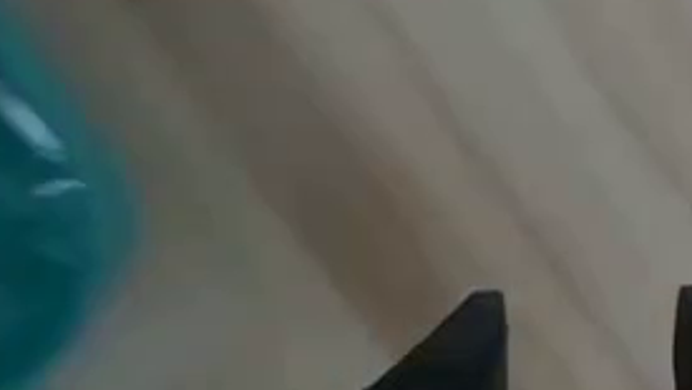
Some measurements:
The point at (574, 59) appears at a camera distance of 20.2 cm.
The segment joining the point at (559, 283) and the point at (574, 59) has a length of 5.7 cm.
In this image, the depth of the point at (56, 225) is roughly 20.7 cm.
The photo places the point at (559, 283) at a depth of 20.4 cm.
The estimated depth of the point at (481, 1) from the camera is 20.3 cm.
